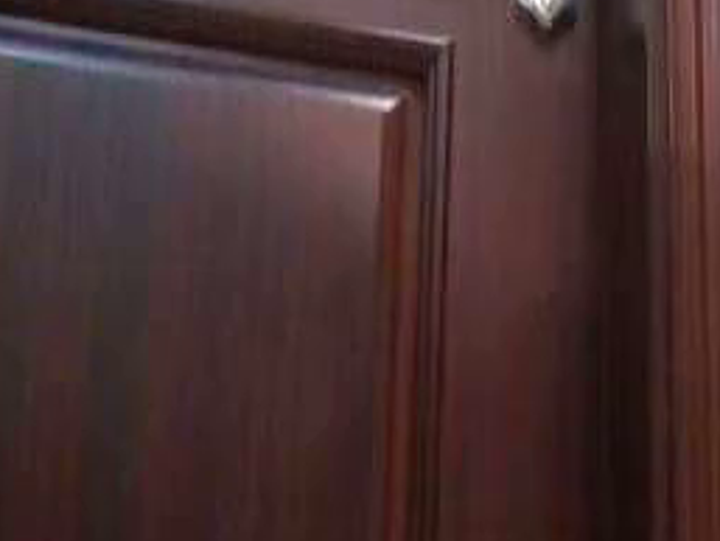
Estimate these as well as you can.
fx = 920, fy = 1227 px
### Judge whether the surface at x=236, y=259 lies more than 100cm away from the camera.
No.

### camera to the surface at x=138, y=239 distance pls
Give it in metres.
0.631

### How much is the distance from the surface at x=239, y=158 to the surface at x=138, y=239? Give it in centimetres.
7.5

